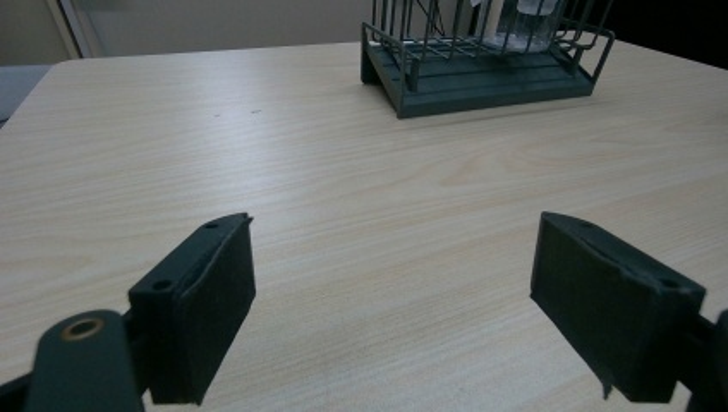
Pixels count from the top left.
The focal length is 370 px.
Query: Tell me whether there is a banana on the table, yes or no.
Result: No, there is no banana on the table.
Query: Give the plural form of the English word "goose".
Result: Geese
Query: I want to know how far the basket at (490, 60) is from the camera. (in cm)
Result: 37.9 cm
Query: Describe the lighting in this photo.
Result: The lighting is fairly dim, with a soft pale sheen on the left part of the tabletop.
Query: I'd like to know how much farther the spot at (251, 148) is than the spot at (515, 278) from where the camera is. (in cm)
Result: 9.3 cm
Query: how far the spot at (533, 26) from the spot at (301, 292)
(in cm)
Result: 34.4 cm
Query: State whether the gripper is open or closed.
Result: The gripper is open, with a wide gap between its two fingers.
